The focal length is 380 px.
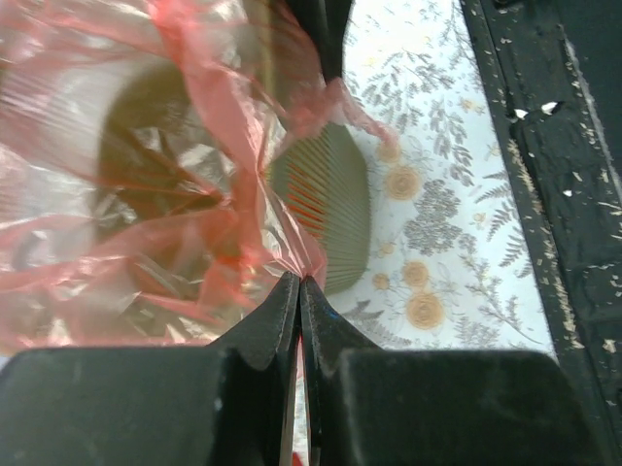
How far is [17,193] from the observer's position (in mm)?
267

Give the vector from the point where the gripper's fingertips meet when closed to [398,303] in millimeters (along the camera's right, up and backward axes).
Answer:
(109, -58, -281)

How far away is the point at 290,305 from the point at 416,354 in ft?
0.26

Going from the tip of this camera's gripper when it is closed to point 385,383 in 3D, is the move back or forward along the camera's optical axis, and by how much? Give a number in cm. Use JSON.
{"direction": "back", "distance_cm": 11.4}

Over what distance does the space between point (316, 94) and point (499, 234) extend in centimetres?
29.0

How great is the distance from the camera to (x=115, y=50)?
26.2 cm

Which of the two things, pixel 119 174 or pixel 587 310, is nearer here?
pixel 119 174

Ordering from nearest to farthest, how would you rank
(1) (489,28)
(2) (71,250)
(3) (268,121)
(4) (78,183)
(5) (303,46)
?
1. (3) (268,121)
2. (5) (303,46)
3. (2) (71,250)
4. (4) (78,183)
5. (1) (489,28)

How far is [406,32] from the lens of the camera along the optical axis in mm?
457

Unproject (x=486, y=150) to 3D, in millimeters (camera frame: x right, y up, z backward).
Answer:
(199, 93, -411)

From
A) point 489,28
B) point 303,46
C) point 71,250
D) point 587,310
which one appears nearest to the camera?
point 303,46

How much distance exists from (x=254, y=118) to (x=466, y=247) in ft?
1.06

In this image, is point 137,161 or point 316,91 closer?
point 316,91

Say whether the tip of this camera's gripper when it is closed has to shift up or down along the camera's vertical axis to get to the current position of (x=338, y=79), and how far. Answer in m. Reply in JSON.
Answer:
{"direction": "up", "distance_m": 0.114}

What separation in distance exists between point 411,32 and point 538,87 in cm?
15.9

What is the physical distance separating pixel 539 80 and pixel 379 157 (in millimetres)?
184

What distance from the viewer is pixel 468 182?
41.5cm

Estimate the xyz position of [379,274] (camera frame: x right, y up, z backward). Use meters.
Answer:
(0.088, -0.044, -0.442)

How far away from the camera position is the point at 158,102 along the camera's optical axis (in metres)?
0.29

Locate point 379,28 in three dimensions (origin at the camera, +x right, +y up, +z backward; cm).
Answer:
(9.5, 25.9, -47.1)

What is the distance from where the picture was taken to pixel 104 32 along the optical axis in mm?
250

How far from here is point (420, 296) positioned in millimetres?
422

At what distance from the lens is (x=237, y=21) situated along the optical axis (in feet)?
0.55

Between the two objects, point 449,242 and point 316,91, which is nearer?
point 316,91

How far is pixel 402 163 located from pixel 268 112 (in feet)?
1.02

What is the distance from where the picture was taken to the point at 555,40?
0.40m

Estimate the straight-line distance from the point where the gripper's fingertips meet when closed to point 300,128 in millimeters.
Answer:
76
